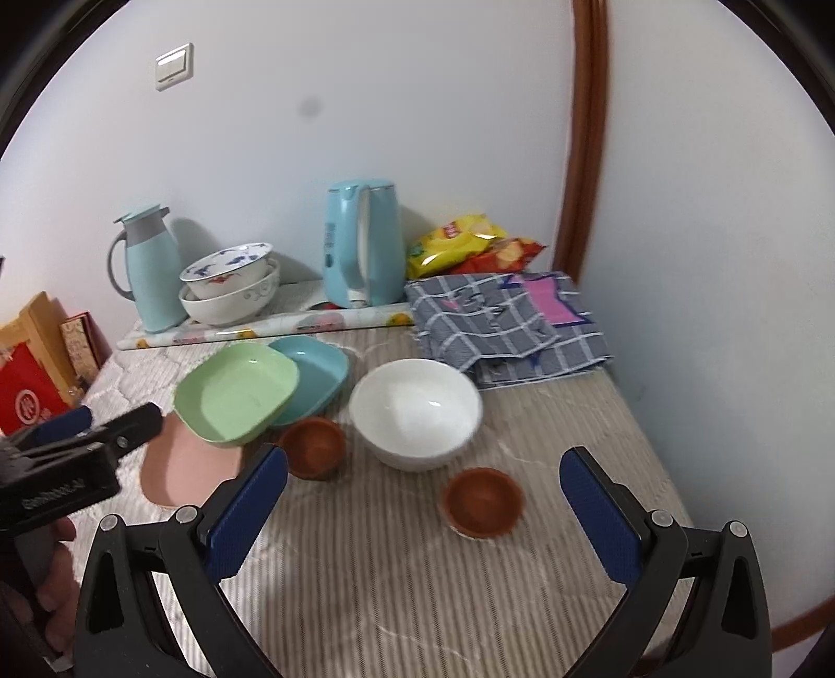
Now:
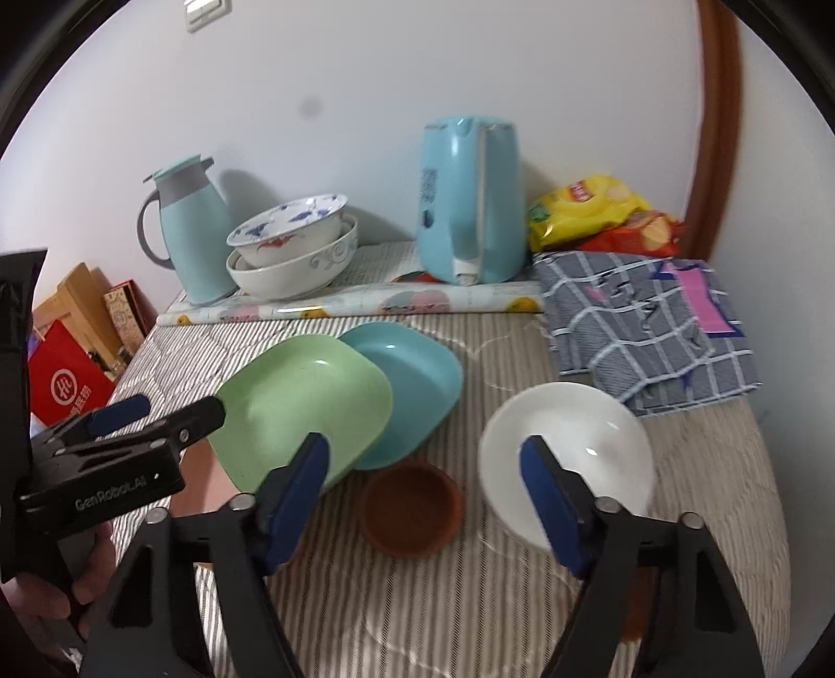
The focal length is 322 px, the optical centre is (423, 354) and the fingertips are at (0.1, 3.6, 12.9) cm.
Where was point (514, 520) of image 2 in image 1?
[384, 452]
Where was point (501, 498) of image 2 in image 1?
[371, 438]
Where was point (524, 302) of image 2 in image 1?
[399, 317]
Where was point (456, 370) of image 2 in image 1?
[345, 363]
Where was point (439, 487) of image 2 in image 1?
[332, 434]
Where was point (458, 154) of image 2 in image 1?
[345, 212]
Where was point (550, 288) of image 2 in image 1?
[414, 303]
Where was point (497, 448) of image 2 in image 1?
[363, 401]
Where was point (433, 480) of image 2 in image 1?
[328, 429]
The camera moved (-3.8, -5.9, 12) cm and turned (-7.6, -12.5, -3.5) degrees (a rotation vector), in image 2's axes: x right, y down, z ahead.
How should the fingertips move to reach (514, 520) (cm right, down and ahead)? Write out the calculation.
Match in image 1: (384, 452)
Lens distortion: too large to triangulate
Depth by eye ≈ 16.3 cm
Right of the camera ≈ 5.3 cm
Down from the camera ≈ 9.6 cm
Offset = (right, down, depth) − fingertips = (5.3, 9.6, 16.3) − (0.1, 3.6, 12.9) = (5.2, 6.0, 3.4) cm
Would the fingertips close on that exact spot? no
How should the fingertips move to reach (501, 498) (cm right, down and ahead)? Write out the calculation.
Match in image 1: (371, 438)
Lens distortion: too large to triangulate
Depth by eye ≈ 17.4 cm
Right of the camera ≈ 4.6 cm
Down from the camera ≈ 8.5 cm
Offset = (right, down, depth) − fingertips = (4.6, 8.5, 17.4) − (0.1, 3.6, 12.9) = (4.5, 4.9, 4.5) cm
Would the fingertips close on that exact spot? no
